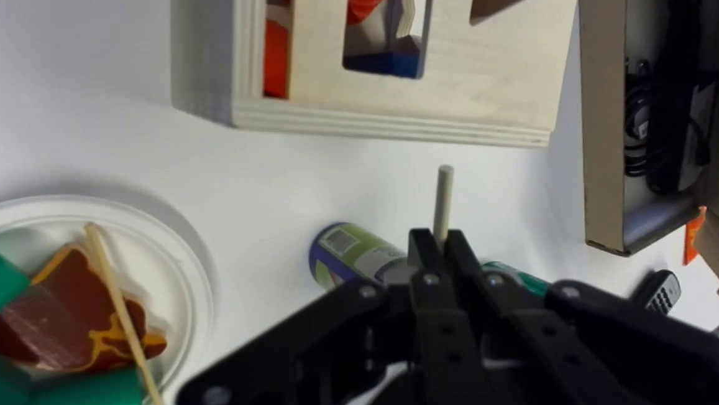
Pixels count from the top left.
the surface at (x=207, y=310) camera range ... 0.284 m
the surface at (x=117, y=239) camera range ... 0.255 m
the surface at (x=101, y=268) camera range ... 0.246 m
